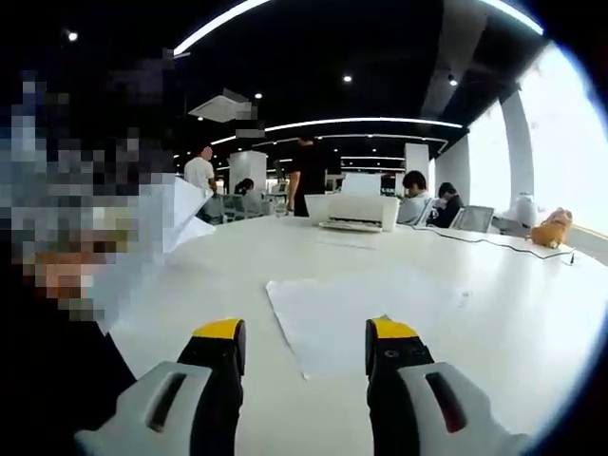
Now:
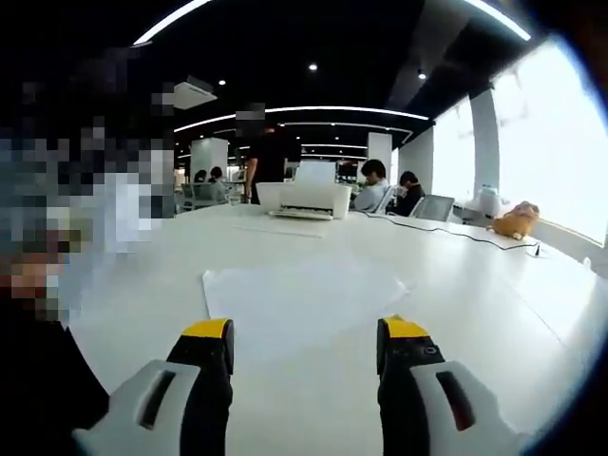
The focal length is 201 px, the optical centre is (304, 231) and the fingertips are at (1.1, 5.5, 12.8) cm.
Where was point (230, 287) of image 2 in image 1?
[294, 297]
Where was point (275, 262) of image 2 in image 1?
[337, 273]
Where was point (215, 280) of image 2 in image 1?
[278, 290]
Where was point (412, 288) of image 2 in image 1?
[462, 300]
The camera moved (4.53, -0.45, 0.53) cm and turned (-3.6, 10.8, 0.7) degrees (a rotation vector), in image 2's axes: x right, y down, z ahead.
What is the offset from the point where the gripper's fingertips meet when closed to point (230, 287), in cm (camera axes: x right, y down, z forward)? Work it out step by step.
Match in image 1: (294, 297)
Lens distortion: too large to triangulate
Depth ≈ 28.1 cm
Right of the camera ≈ -11.2 cm
Down from the camera ≈ 8.5 cm
Offset = (right, down, depth) − fingertips = (-11.2, 8.5, 28.1) − (1.1, 5.5, 12.8) = (-12.3, 3.0, 15.3) cm
If I closed now, would that point be between the fingertips? no
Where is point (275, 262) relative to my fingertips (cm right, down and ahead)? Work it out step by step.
Match in image 1: (337, 273)
Lens distortion: small
With the camera's turn undone = (337, 273) rotated by (3.6, -10.8, -0.7) degrees = (299, 259)
Shift in x = 299 − 275 = 24 px
Pixels from centre = 299 − 304 = -5 px
Depth = (focal length × move right − pixels from centre × move ahead) ÷ shift = (201 × 4.53 − (-5) × 0.53) ÷ 24 = (910.53 − (-2.65)) ÷ 24 = 913.18 ÷ 24 = 38.0 cm
Right of the camera = (x − centre x) × depth ÷ focal length = (275 − 304) × 38.0 ÷ 201 = -5.5 cm
Down from the camera = (y − centre y) × depth ÷ focal length = (262 − 231) × 38.0 ÷ 201 = 5.9 cm
Offset = (right, down, depth) − fingertips = (-5.5, 5.9, 38.0) − (1.1, 5.5, 12.8) = (-6.6, 0.4, 25.2) cm
If I closed now, would that point be between the fingertips? no
